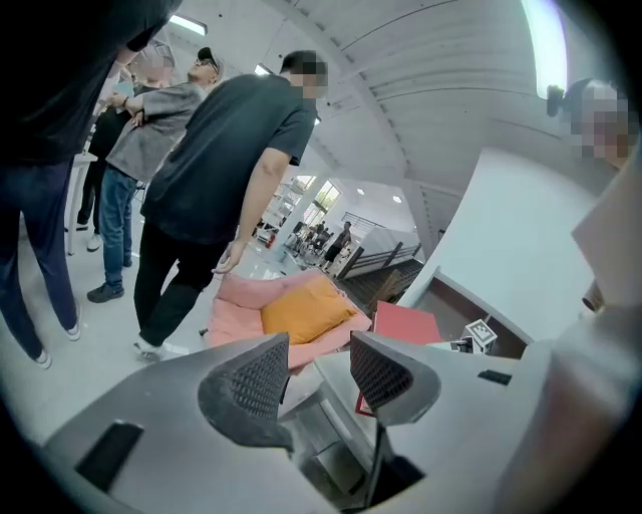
Going by depth from the camera, is the book located at <405, 323> the nearer one relative to point <344, 155>? Yes or no? -> Yes
Tell me the distance between the book located at <405, 323> and point <281, 255>. Use a full sentence. -> distance from the book located at <405, 323> to point <281, 255> is roughly 3.57 metres
Quick one: point <322, 143> or point <418, 164>, which is farther out from the camera? Use a full sentence. -> Between point <418, 164> and point <322, 143>, the greater distance from the camera belongs to point <322, 143>.
Which is closer to where the photo was taken from, point <282, 188> or point <343, 211>? Use a full sentence. -> Of point <282, 188> and point <343, 211>, the one in front from the camera's view is point <282, 188>.
What's the z-distance of point <283, 208> from the camera? Use a full sentence. -> Point <283, 208> has a depth from the camera of 4.22 metres.
What's the distance from my viewpoint to point <281, 255>? Use a full sentence. -> The distance between the lens and point <281, 255> is 3.70 metres.
